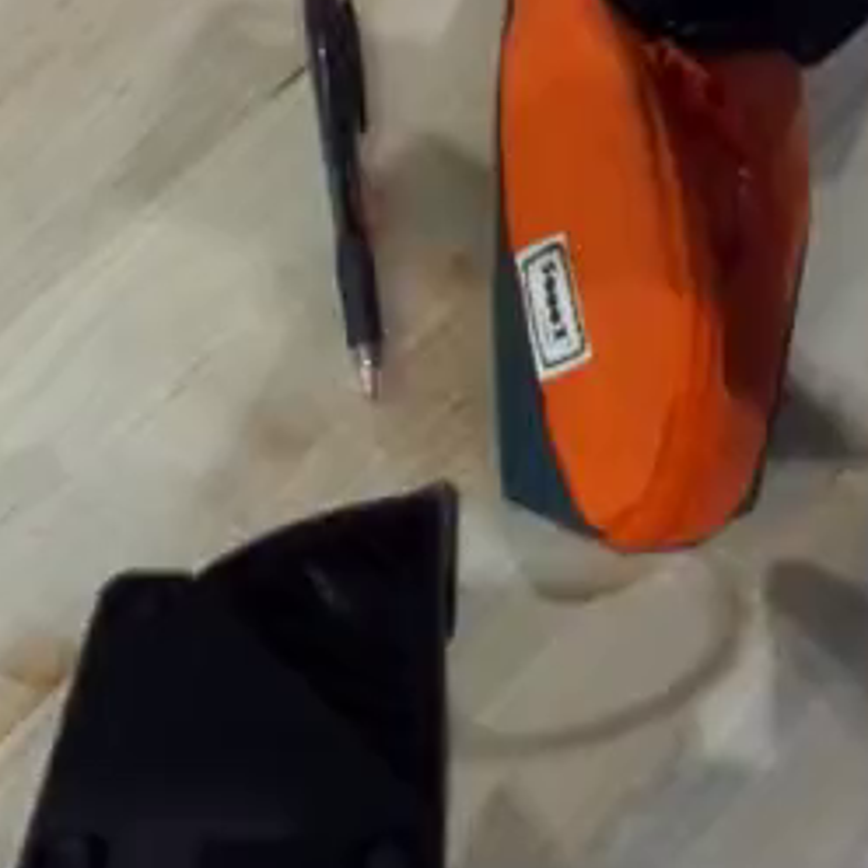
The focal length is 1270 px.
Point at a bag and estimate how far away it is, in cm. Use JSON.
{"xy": [649, 131], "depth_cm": 32.5}
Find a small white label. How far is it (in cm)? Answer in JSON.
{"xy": [547, 267], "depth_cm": 35.8}
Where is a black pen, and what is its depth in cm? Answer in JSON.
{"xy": [327, 8], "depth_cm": 40.5}
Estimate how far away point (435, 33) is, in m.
0.416
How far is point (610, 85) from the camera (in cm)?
33.7
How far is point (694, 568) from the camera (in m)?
0.383
